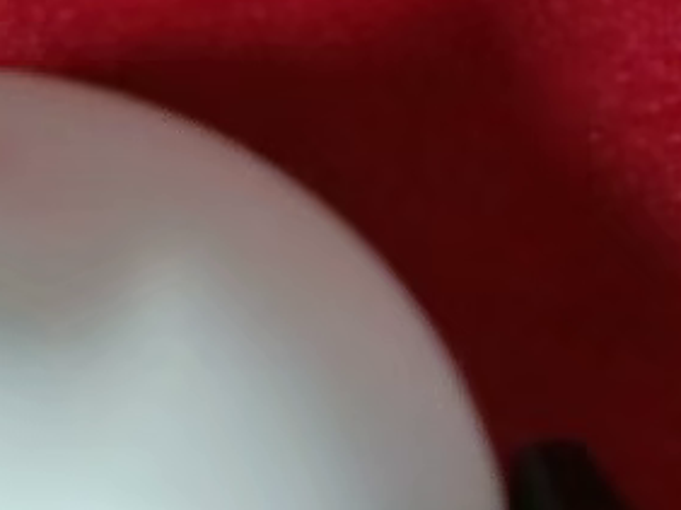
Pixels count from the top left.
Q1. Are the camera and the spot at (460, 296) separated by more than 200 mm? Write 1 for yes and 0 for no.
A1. 0

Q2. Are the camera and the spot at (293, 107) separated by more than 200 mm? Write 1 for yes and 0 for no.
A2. 0

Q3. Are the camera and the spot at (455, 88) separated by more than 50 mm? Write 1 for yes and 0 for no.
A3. 1

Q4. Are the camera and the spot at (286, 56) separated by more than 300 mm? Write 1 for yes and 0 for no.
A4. 0

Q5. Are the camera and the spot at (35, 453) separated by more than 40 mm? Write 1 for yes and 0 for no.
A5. 1

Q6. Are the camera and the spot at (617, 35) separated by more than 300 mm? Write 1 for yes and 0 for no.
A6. 0

